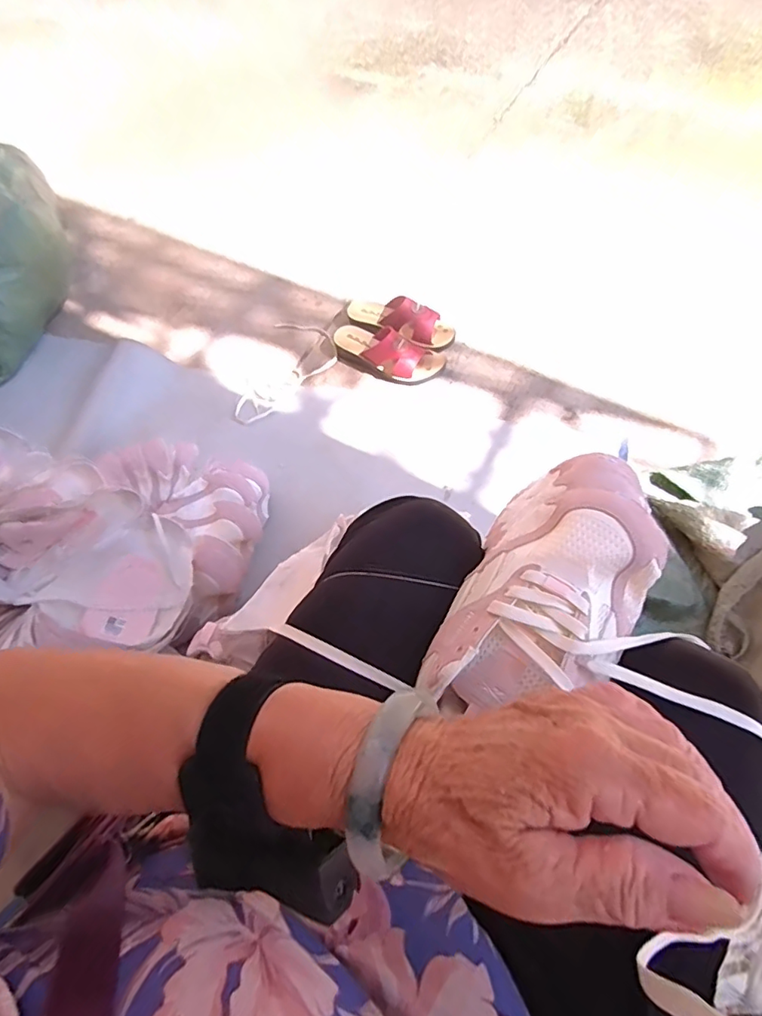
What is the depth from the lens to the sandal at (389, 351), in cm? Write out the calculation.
Opposite edges: (335, 330), (436, 376)
Actual size across the view ≈ 21.6 cm
Size in the image = √((436 - 335)² + (376 - 330)²) = 111 px
Focal length ≈ 540 px
Depth = focal length × actual size / size in the image = 540 × 21.6 / 111 = 105.1 cm
